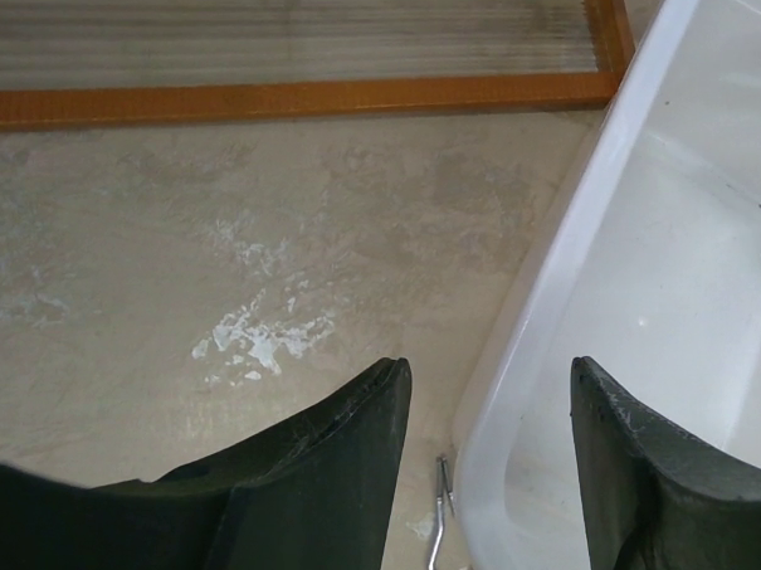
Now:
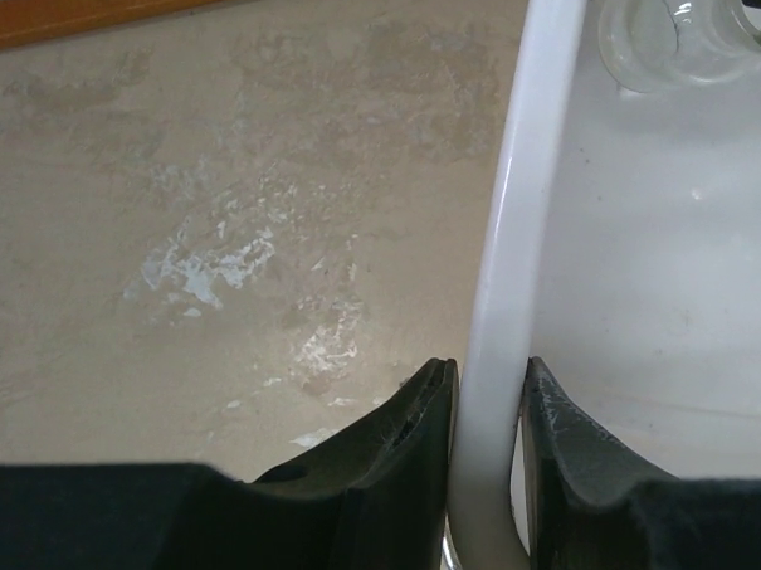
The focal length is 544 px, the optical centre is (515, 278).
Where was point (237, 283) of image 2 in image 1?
[297, 353]
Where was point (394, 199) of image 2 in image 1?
[442, 297]
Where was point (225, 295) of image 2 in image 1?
[285, 362]
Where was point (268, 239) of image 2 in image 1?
[331, 318]
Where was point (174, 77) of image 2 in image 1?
[270, 170]
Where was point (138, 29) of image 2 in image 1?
[247, 127]
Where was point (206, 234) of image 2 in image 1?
[277, 307]
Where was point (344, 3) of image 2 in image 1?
[420, 133]
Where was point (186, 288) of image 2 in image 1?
[251, 353]
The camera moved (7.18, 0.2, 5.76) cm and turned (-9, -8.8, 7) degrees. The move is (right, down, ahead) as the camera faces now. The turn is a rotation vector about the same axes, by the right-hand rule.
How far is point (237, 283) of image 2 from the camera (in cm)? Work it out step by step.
In image 1: (297, 353)
Lens distortion: small
Without the rotation = (297, 353) rotated by (9, 8.8, -7) degrees = (396, 285)
Parallax in x = 396 - 237 = 159 px
Pixels from centre = 396 - 515 = -119 px
Depth = (focal length * move right - pixels from centre * move ahead) / parallax = (544 * 7.18 - (-119) * 5.76) / 159 = (3905.92 - (-685.44)) / 159 = 4591.36 / 159 = 28.9 cm
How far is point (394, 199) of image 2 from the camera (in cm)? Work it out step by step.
In image 1: (442, 297)
Lens distortion: small
Without the rotation = (442, 297) rotated by (9, 8.8, -7) degrees = (523, 215)
Parallax in x = 523 - 394 = 129 px
Pixels from centre = 523 - 515 = 8 px
Depth = (focal length * move right - pixels from centre * move ahead) / parallax = (544 * 7.18 - 8 * 5.76) / 129 = (3905.92 - 46.08) / 129 = 3859.84 / 129 = 29.9 cm
